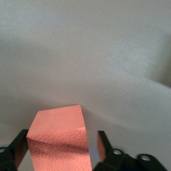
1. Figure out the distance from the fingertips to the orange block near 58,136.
Approximately 3.9 centimetres
